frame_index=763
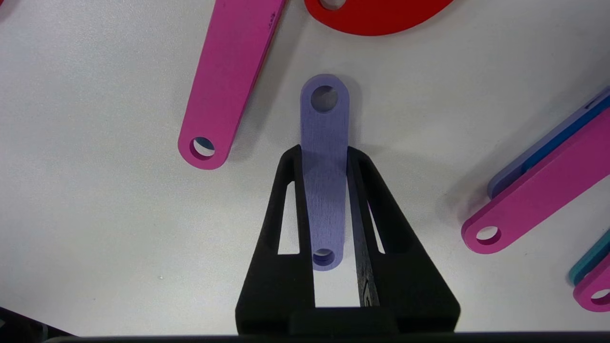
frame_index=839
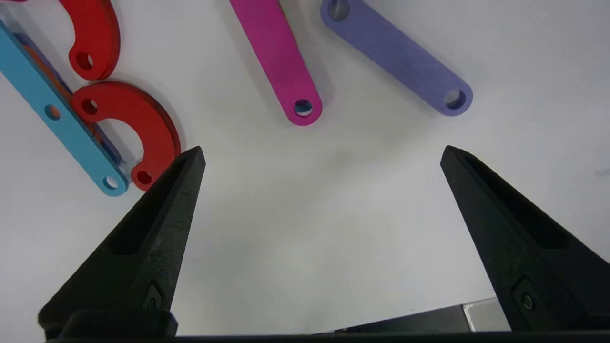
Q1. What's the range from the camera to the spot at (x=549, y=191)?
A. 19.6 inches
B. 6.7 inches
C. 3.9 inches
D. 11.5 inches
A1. B

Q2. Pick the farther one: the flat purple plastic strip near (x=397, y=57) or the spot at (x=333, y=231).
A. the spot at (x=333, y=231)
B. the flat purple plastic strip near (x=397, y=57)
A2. A

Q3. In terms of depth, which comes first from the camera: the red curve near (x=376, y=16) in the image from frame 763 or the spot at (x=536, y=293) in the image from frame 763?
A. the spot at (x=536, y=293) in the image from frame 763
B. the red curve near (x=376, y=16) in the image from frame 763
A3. B

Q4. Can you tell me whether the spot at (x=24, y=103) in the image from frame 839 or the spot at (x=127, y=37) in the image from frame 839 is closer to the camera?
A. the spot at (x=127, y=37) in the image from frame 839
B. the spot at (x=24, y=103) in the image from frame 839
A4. A

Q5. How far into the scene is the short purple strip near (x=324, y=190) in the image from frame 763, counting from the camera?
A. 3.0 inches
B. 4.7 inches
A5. B

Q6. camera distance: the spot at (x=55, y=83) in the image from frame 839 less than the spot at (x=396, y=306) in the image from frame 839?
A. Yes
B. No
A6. A

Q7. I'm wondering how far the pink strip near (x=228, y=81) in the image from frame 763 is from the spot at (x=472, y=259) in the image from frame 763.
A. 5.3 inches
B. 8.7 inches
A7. A

